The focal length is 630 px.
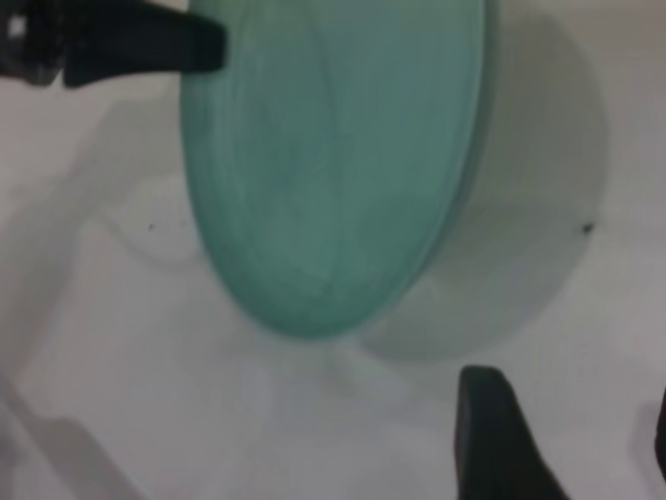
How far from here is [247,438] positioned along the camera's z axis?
32.7cm

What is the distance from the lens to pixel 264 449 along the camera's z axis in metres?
0.320

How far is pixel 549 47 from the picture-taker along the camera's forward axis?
0.283 m

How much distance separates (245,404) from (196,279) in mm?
84

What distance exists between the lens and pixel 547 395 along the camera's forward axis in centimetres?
25.0

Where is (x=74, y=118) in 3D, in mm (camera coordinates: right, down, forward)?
(-194, -105, 489)

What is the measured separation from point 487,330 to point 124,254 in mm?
251

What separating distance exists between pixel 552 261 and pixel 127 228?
0.277 meters

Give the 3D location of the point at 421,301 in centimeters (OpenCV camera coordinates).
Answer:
(4.3, 2.1, 28.9)

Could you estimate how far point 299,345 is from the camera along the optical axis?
322 mm

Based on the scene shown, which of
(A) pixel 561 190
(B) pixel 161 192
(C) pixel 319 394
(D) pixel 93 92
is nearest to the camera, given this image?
(A) pixel 561 190

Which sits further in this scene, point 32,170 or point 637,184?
point 32,170

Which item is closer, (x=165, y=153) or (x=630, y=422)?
(x=630, y=422)

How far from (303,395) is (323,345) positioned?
0.087 feet

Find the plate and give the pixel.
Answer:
[334, 168]

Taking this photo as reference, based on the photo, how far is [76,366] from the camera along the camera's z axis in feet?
1.371

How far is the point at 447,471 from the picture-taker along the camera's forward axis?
0.868 feet

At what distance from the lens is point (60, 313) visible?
441 millimetres
